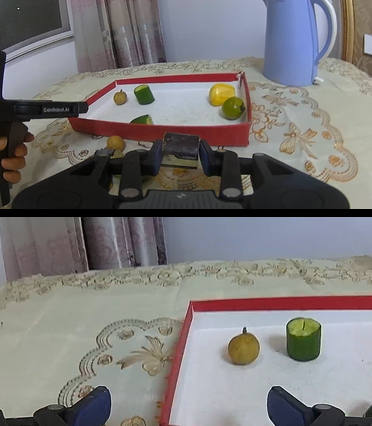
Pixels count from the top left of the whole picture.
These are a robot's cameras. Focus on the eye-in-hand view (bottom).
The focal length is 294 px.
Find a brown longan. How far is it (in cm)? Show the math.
Position in the image: (243, 348)
Opposite edges: (231, 361), (255, 337)
Span in the image = √((255 − 231)² + (361 − 337)²) = 34 px
Actual span ≈ 3.3 cm
Depth = focal length × actual span ÷ span in the image = 294 × 3.3 ÷ 34 = 28.5 cm
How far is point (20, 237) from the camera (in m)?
0.728
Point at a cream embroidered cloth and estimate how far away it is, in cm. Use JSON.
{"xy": [15, 334], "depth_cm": 37.2}
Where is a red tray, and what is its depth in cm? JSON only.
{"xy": [309, 302], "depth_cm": 32.2}
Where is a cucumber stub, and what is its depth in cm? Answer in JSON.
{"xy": [303, 338], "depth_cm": 25.2}
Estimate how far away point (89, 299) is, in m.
0.454
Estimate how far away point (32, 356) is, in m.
0.320
